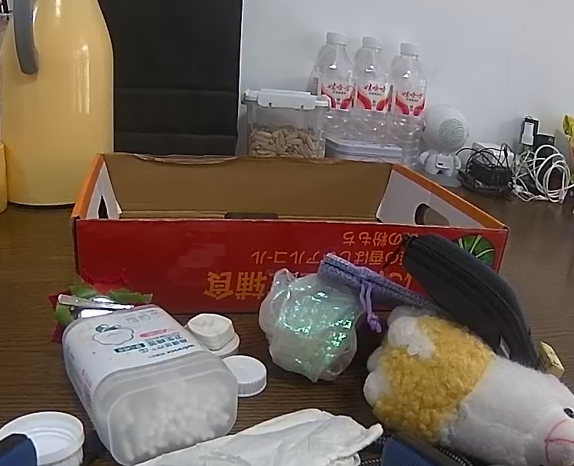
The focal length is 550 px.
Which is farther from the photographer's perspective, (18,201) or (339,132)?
(339,132)

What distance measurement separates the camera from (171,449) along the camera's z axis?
0.707ft

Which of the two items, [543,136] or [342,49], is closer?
[342,49]

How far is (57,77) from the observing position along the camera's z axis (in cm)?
53.8

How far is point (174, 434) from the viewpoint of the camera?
21.7 centimetres

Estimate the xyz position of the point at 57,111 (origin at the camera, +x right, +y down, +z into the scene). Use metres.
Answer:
(-0.245, -0.139, 0.550)

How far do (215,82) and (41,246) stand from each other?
0.356 m

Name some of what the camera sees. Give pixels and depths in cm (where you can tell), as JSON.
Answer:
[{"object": "cotton-swab jar", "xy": [149, 383], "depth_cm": 22.2}, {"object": "crumpled white tissue", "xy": [251, 463], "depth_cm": 19.7}, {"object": "bottle cap", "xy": [44, 445]}]

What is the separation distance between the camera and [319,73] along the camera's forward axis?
84.2cm

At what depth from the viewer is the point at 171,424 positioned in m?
0.217

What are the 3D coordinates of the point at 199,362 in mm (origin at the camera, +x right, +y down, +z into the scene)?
(-39, 59, 240)

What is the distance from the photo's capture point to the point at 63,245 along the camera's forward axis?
0.475 metres

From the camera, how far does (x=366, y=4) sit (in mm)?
837

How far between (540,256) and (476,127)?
42.3 centimetres

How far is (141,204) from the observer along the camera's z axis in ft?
1.825

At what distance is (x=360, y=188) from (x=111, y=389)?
0.441 metres

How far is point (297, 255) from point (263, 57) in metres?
0.552

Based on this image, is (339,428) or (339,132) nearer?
(339,428)
